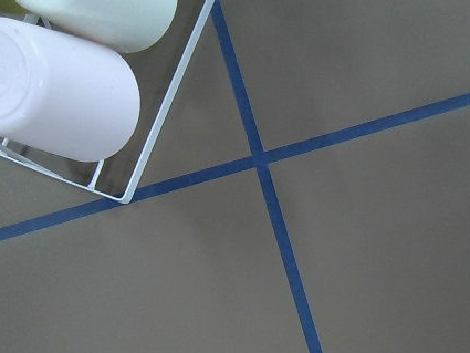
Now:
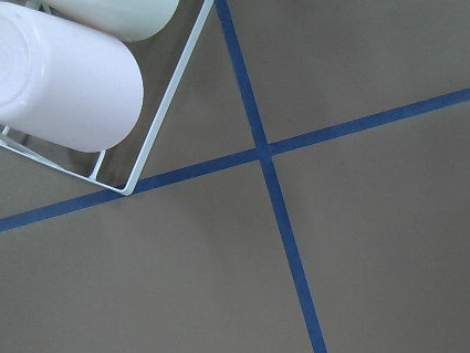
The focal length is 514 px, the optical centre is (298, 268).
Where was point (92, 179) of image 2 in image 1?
[91, 188]
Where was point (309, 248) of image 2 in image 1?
[305, 254]
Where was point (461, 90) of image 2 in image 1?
[454, 97]
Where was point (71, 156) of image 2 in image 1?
[70, 166]
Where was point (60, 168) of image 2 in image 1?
[59, 178]
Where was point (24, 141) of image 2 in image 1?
[24, 152]
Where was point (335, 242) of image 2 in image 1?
[331, 249]
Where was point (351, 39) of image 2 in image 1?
[345, 48]
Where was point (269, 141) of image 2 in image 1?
[265, 149]
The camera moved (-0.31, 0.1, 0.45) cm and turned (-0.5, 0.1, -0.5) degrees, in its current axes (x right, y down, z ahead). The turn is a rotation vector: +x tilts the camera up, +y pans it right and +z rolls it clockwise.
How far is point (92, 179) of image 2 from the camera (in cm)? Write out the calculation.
Same point in image 1: (91, 188)
Lens distortion: small
Corrected for the turn = (91, 188) rotated by (0.5, -0.1, 0.5) degrees = (90, 182)
Shift in y = 182 - 179 = 3 px, too small to triangulate
Estimated depth ≈ 39.5 cm
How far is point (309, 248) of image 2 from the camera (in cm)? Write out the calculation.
Same point in image 1: (305, 254)
Lens distortion: small
Corrected for the turn = (305, 254) rotated by (0.5, -0.1, 0.5) degrees = (304, 250)
Shift in x = 304 - 309 = -5 px, too small to triangulate
Estimated depth ≈ 40.3 cm
